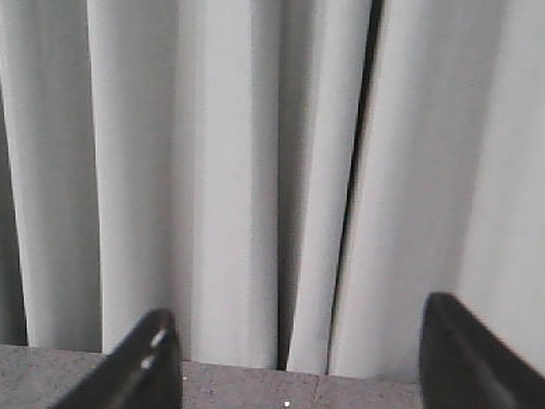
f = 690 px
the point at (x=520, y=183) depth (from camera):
64cm
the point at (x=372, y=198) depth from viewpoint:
63cm
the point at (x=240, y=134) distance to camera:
63cm
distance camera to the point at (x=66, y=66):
67cm
